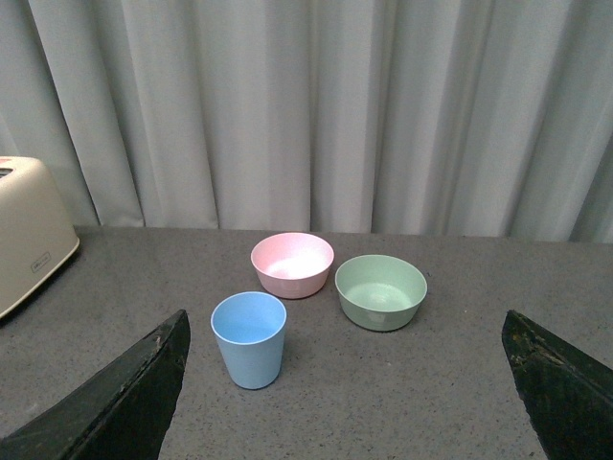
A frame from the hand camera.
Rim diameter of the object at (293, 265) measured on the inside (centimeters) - 11.3 cm
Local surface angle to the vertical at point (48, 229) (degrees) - 0 degrees
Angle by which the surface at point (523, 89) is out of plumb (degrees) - 3 degrees
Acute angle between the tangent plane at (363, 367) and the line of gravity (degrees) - 90 degrees
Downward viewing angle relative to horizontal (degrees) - 30 degrees
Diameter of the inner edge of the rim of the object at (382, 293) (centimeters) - 11.1 cm
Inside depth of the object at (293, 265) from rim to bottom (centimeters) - 4.5 cm
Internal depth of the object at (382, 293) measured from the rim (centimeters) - 4.3 cm
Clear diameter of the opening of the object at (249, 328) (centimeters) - 7.2 cm
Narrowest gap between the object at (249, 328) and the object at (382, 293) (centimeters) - 8.8 cm
